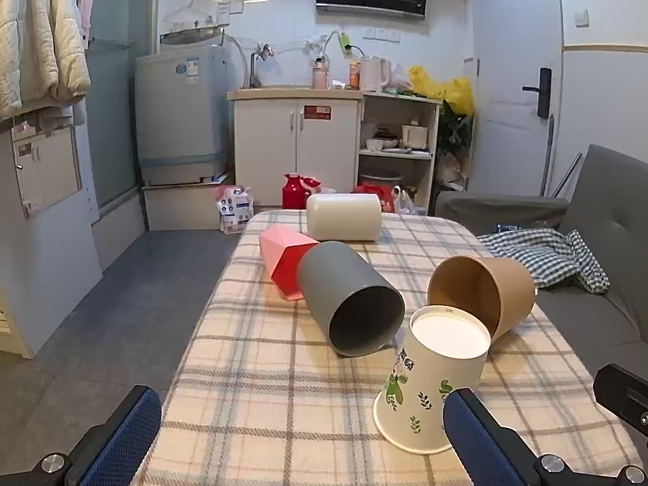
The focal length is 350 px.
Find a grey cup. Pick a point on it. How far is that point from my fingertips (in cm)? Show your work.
Where the fingertips would meet: pixel (300, 382), depth ~ 13.1 cm
Grey cup: pixel (359, 311), depth ~ 32.9 cm
Forward = object depth - fingertip depth = 32.9 - 13.1 = 19.8 cm
Right of the fingertips ~ 5.6 cm
Down from the fingertips ~ -1.6 cm
Total distance = sqrt(forward**2 + right**2 + down**2) = sqrt(19.8**2 + 5.6**2 + (-1.6)**2) = 20.6 cm
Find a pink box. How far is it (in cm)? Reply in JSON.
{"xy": [284, 245], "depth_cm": 34.4}
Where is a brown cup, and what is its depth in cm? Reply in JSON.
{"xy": [455, 283], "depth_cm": 32.7}
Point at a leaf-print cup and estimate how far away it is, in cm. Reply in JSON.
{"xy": [443, 352], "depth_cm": 18.2}
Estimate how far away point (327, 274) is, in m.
0.29
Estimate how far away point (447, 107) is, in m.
1.77
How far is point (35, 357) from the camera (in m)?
0.95
